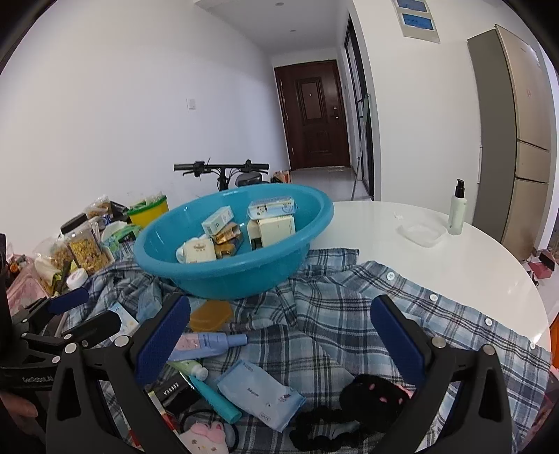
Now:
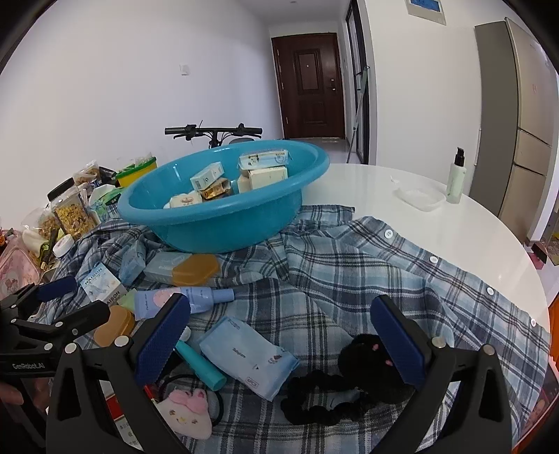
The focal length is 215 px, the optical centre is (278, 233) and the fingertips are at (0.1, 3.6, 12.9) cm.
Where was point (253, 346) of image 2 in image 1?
[265, 386]
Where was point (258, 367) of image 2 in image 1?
[270, 405]
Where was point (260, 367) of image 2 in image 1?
[271, 404]
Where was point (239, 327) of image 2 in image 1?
[252, 370]
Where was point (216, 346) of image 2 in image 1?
[232, 386]
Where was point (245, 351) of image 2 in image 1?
[258, 391]
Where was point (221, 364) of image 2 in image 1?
[237, 401]
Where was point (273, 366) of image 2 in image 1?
[282, 404]
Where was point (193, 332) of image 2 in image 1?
[209, 372]
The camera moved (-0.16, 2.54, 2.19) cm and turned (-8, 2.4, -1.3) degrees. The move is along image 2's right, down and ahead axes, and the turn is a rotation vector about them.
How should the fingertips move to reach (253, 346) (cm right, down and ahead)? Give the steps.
In image 1: (265, 386)
Lens distortion: too large to triangulate
Depth by eye ≈ 15.4 cm
Right of the camera ≈ -2.0 cm
Down from the camera ≈ 9.0 cm
Offset = (right, down, depth) − fingertips = (-2.0, 9.0, 15.4) − (0.1, 3.6, 12.9) = (-2.1, 5.4, 2.5) cm
Between the fingers? no
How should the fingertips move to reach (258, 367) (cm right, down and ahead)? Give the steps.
In image 1: (270, 405)
Lens distortion: too large to triangulate
Depth by eye ≈ 13.3 cm
Right of the camera ≈ -1.5 cm
Down from the camera ≈ 9.7 cm
Offset = (right, down, depth) − fingertips = (-1.5, 9.7, 13.3) − (0.1, 3.6, 12.9) = (-1.6, 6.1, 0.4) cm
Between the fingers? no
